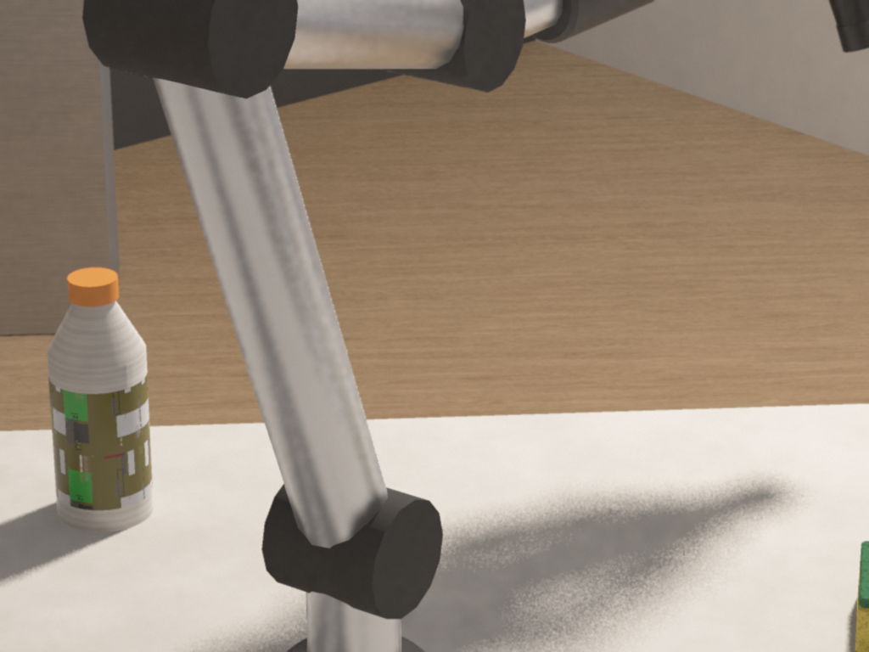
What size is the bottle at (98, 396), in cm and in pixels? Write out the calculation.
Actual size ~ 16.3 cm
Opposite edges: (92, 267), (106, 531)
Size in the image = sqrt((106 - 92)**2 + (531 - 267)**2) = 264 px
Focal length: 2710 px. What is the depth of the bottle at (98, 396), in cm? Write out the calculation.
Distance from the camera = focal length * actual size / size in the image = 2710 * 16.3 / 264 = 167.3 cm
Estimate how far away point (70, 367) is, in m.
1.620
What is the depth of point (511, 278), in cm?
413.0
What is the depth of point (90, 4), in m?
1.193
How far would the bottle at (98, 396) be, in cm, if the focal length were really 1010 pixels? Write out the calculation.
Distance from the camera = focal length * actual size / size in the image = 1010 * 16.3 / 264 = 62.4 cm
